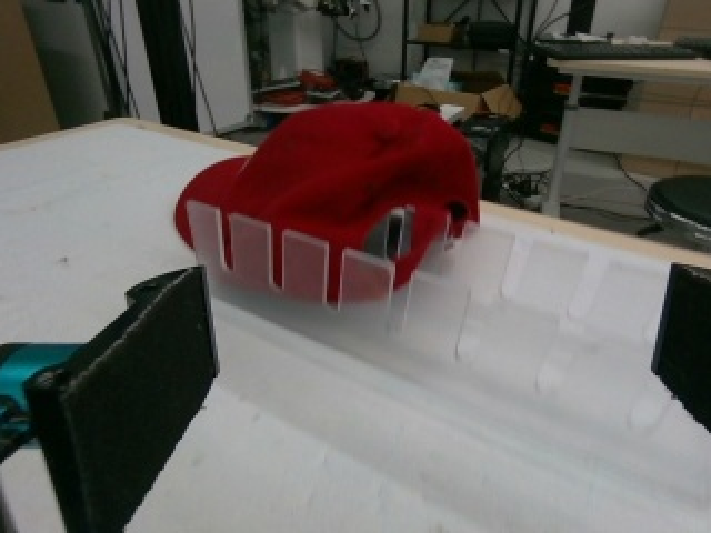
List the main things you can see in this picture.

Red cap, clear slotted plastic rack, white table, gripper jaws, shelves, cardboard boxes, desk, stool

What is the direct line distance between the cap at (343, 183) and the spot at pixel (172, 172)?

approx 315 millimetres

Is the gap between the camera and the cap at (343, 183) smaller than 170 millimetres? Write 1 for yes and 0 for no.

0

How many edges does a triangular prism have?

Nine edges

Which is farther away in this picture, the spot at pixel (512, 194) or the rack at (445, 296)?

the spot at pixel (512, 194)

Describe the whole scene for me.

A red item of headwear sits with a clear, slotted plastic piece on a white tabletop, with dark gripper jaws at the left and right edges. Behind the table is a cluttered room with shelving, cardboard boxes, cables, another desk and a black stool.

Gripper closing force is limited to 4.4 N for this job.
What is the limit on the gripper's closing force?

4.4 N

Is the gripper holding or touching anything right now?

No, the gripper's jaws are open and nothing is between them in their grasp.

